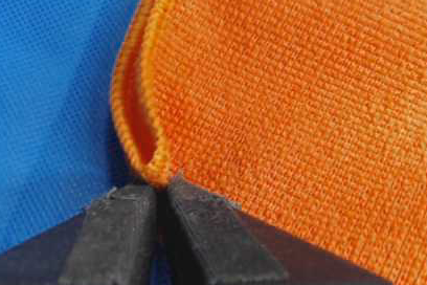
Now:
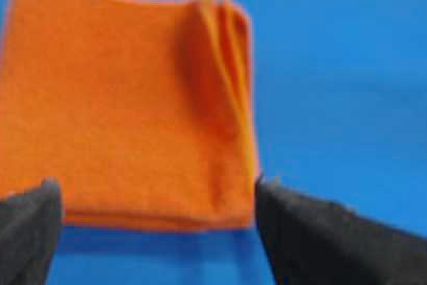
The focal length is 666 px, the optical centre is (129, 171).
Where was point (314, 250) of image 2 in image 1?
on the gripper
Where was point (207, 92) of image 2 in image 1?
out of view
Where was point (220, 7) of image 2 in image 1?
out of view
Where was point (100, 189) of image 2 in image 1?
out of view
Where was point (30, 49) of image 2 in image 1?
out of view
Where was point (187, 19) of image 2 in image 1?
out of view
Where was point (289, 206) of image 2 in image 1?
on the gripper
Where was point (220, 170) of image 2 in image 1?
out of view
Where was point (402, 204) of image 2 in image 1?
out of view
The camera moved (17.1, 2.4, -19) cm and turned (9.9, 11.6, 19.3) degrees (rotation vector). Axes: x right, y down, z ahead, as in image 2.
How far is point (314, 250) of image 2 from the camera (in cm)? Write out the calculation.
Match in image 1: it moves with the camera, so can't triangulate
Depth by eye: about 12.2 cm
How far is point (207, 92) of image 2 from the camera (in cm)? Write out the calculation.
Match in image 1: out of view, so can't triangulate
Depth by eye: about 37.2 cm
